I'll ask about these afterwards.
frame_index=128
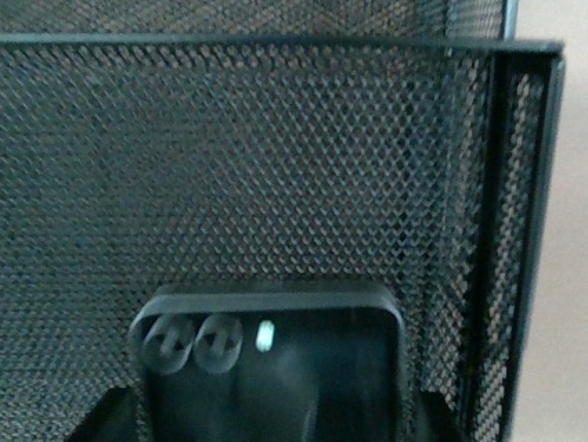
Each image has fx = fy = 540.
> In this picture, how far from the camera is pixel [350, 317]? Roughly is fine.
approximately 14 centimeters
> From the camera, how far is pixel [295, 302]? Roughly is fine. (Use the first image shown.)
approximately 14 centimeters
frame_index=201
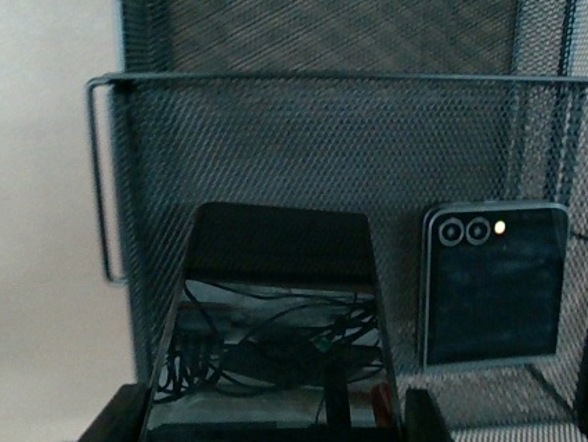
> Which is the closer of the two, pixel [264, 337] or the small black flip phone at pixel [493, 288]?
pixel [264, 337]
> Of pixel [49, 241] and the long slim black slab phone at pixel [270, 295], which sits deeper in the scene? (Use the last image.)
pixel [49, 241]
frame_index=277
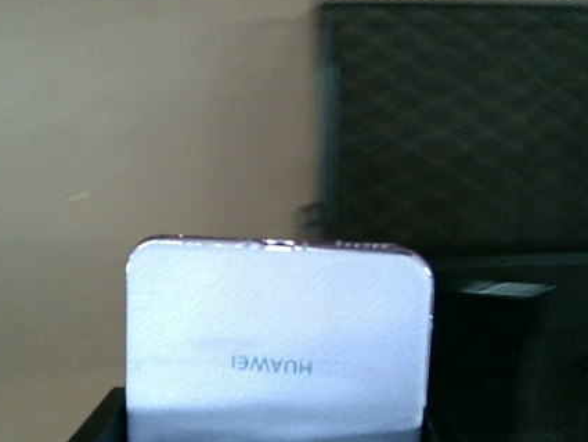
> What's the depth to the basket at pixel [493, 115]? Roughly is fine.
approximately 37 centimeters
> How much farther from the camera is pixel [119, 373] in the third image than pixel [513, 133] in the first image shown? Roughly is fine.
25 centimeters
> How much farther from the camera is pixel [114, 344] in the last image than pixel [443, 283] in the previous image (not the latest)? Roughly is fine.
12 centimeters
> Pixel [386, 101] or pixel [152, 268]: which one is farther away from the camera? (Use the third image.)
pixel [386, 101]
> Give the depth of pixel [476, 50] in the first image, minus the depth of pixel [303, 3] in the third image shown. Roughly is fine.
-20 centimeters
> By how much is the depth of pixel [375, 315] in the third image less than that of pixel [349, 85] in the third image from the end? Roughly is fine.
12 centimeters
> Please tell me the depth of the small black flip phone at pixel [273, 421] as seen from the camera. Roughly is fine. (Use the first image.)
approximately 14 centimeters
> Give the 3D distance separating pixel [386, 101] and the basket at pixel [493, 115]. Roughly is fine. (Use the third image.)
approximately 8 centimeters
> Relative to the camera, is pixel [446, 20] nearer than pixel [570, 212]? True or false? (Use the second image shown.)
false
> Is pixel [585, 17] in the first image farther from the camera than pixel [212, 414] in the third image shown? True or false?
true
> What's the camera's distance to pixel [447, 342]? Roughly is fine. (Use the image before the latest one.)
approximately 29 centimeters
